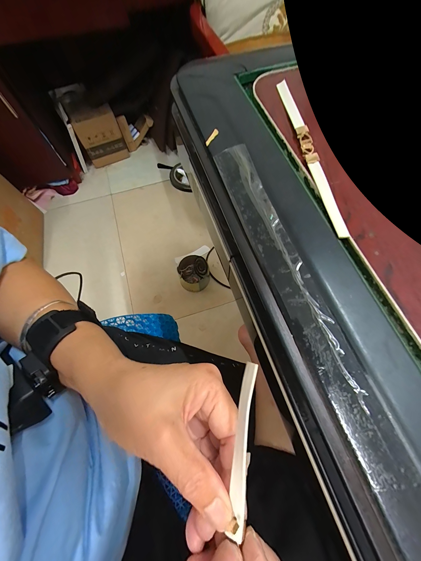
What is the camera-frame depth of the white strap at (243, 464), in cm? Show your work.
Opposite edges: (249, 362), (235, 542)
True span across the line of sight ≈ 11.0 cm
Span in the image = √((249 − 235)² + (542 − 362)²) = 181 px
Focal length ≈ 220 px
Distance from the camera = focal length × true span / span in the image = 220 × 11.0 / 181 = 13.4 cm
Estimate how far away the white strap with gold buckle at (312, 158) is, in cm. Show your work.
Opposite edges: (281, 81), (344, 238)
True span across the line of sight ≈ 17.3 cm
Span in the image = √((344 − 281)² + (238 − 81)²) = 169 px
Distance from the camera = focal length × true span / span in the image = 220 × 17.3 / 169 = 22.5 cm
